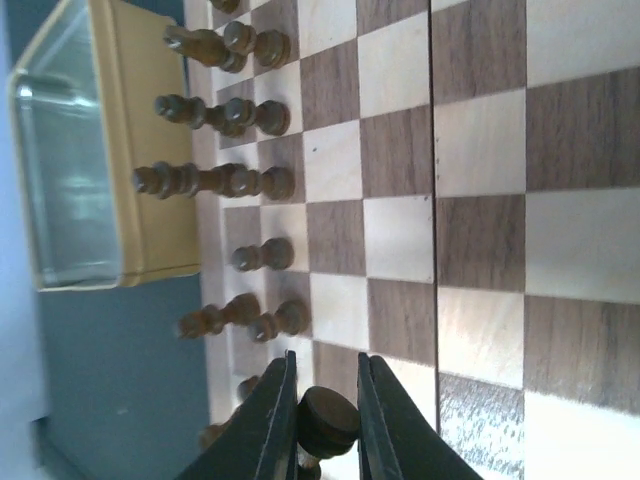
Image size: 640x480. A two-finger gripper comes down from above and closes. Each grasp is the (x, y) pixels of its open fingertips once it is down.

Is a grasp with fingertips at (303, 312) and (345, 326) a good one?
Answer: No

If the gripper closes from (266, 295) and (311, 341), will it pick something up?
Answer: Yes

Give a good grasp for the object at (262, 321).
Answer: [[275, 351], [303, 285]]

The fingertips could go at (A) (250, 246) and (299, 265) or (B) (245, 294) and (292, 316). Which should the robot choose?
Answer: A

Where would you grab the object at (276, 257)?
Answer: [[241, 236], [309, 279]]

